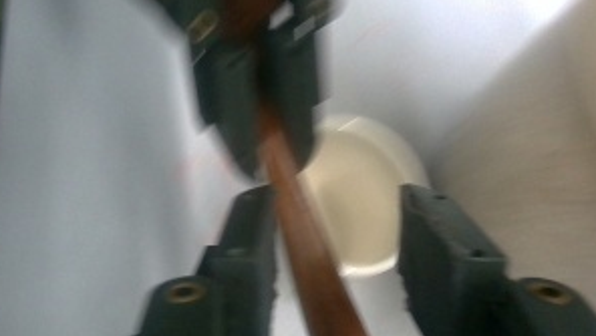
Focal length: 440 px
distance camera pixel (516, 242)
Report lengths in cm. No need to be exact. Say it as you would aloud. nineteen centimetres
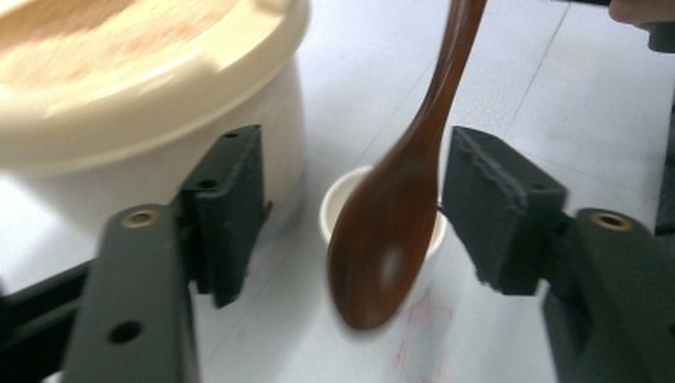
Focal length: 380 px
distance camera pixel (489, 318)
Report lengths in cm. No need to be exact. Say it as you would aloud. twenty-two centimetres
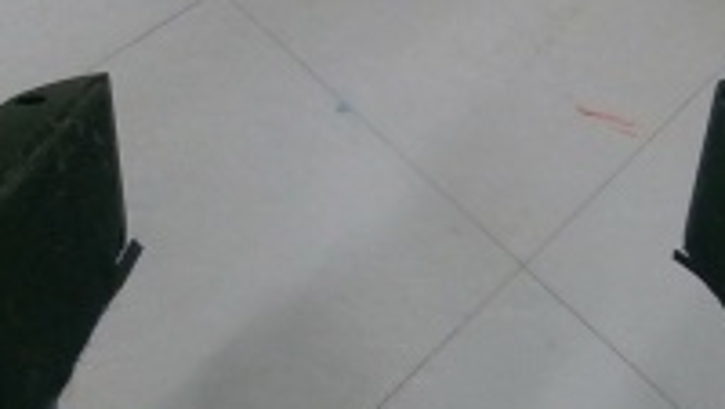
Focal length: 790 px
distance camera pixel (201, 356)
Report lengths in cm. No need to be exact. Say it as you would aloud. fourteen centimetres
